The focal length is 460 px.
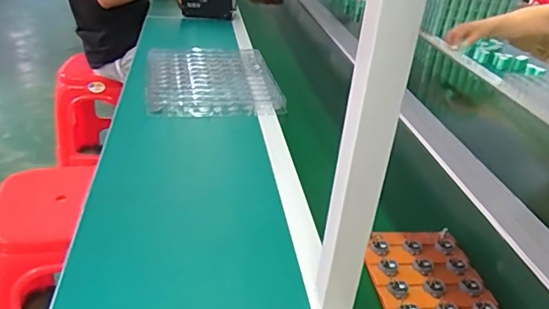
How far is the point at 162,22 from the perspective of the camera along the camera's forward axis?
166.0cm

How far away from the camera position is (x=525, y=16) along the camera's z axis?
144.0 cm

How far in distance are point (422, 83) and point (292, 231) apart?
4.851 feet

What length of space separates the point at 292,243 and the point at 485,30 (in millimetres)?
1123

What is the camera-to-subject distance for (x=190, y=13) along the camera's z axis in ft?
5.756

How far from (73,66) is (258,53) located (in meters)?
0.811

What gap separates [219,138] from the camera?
35.78 inches

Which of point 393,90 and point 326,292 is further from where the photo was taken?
point 326,292

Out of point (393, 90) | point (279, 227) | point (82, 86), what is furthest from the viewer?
point (82, 86)

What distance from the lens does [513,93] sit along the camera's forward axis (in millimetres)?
1330

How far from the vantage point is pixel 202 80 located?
118.2cm

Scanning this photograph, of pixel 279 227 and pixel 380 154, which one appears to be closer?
pixel 380 154

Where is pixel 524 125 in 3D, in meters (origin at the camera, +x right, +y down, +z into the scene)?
(1.032, -0.119, 1.899)

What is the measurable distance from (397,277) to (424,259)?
60 millimetres

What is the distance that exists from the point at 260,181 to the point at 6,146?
175.9 cm

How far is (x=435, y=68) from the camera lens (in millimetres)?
1954

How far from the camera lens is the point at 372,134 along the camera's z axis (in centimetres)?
43.1

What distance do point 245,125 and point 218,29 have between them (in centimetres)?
85.9

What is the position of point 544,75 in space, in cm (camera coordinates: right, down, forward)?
(84.7, -24.7, 145.4)

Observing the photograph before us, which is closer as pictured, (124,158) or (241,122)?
(124,158)

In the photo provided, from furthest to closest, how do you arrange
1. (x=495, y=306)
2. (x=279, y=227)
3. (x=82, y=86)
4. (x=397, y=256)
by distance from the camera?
(x=82, y=86)
(x=279, y=227)
(x=397, y=256)
(x=495, y=306)

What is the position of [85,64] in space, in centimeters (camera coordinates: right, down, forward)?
(-68.8, -32.6, 172.2)

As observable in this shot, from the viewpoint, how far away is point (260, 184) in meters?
0.800
